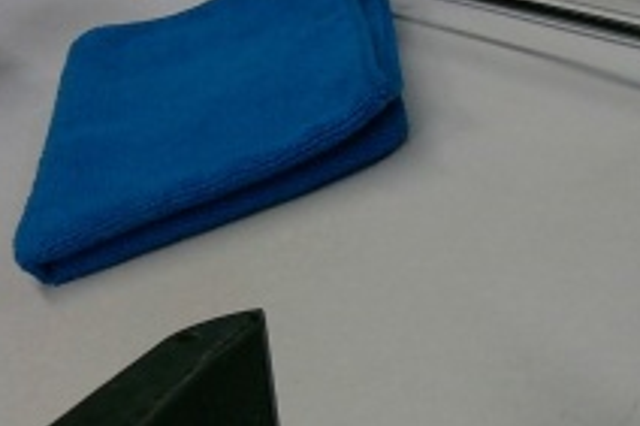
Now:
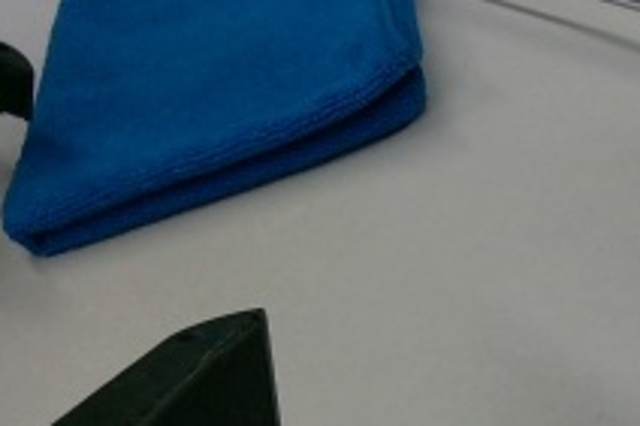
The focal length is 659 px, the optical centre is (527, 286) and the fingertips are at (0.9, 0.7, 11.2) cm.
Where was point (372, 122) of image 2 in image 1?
[358, 150]
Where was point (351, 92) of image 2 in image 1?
[337, 123]
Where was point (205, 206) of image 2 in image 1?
[203, 233]
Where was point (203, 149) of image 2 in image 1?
[200, 180]
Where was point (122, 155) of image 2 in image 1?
[125, 188]
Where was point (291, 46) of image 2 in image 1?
[282, 83]
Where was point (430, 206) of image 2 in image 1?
[412, 227]
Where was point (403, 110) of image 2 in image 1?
[386, 138]
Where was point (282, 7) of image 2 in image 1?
[274, 48]
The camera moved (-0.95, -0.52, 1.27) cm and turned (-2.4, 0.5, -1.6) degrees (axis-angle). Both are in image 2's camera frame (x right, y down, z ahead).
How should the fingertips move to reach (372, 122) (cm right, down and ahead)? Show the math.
Match in image 1: (358, 150)
Lens distortion: small
With the camera's turn undone = (358, 150) rotated by (2.4, -0.5, 1.6) degrees = (354, 116)
Shift in x = 354 - 372 = -18 px
Pixels from centre = 354 - 527 = -173 px
Depth = (focal length * move right - pixels from centre * move ahead) / shift = (659 * (-0.95) - (-173) * 1.27) / (-18) = (-626.05 - (-219.71)) / (-18) = -406.34 / (-18) = 22.6 cm
Right of the camera = (x - centre x) * depth / focal length = (372 - 527) * 22.6 / 659 = -5.3 cm
Down from the camera = (y - centre y) * depth / focal length = (122 - 286) * 22.6 / 659 = -5.6 cm
Offset = (right, down, depth) - fingertips = (-5.3, -5.6, 22.6) - (0.9, 0.7, 11.2) = (-6.2, -6.3, 11.4) cm
Would closing now pinch that exact spot? no
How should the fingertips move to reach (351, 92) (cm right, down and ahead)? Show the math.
Match in image 1: (337, 123)
Lens distortion: small
With the camera's turn undone = (337, 123) rotated by (2.4, -0.5, 1.6) degrees = (334, 88)
Shift in x = 334 - 351 = -17 px
Pixels from centre = 334 - 527 = -193 px
Depth = (focal length * move right - pixels from centre * move ahead) / shift = (659 * (-0.95) - (-193) * 1.27) / (-17) = (-626.05 - (-245.11)) / (-17) = -380.94 / (-17) = 22.4 cm
Right of the camera = (x - centre x) * depth / focal length = (351 - 527) * 22.4 / 659 = -6.0 cm
Down from the camera = (y - centre y) * depth / focal length = (92 - 286) * 22.4 / 659 = -6.6 cm
Offset = (right, down, depth) - fingertips = (-6.0, -6.6, 22.4) - (0.9, 0.7, 11.2) = (-6.9, -7.3, 11.2) cm
Would closing now pinch that exact spot? no
